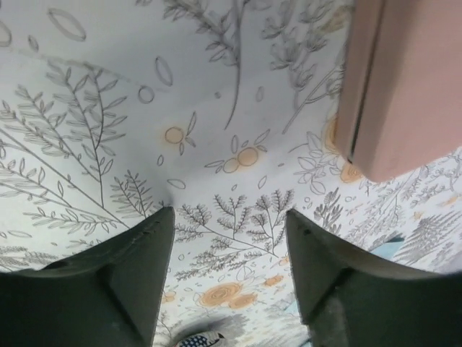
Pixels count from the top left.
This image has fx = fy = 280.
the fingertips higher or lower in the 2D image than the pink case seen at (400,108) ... lower
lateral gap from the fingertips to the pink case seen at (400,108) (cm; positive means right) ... 7.0
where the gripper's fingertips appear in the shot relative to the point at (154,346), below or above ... above
